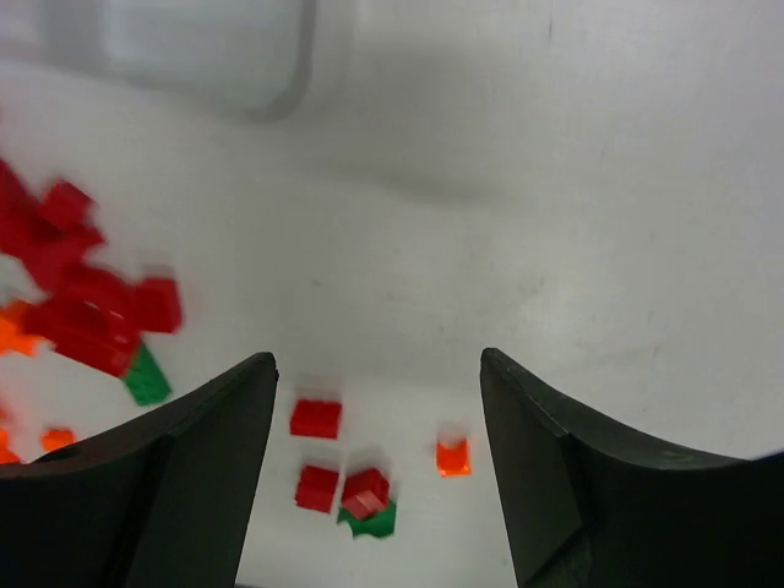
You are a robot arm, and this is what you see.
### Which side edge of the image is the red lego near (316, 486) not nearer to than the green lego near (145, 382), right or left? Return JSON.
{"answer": "left"}

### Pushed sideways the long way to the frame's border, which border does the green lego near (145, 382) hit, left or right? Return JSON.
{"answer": "right"}

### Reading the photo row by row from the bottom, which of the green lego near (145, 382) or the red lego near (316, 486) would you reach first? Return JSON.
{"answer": "the red lego"}

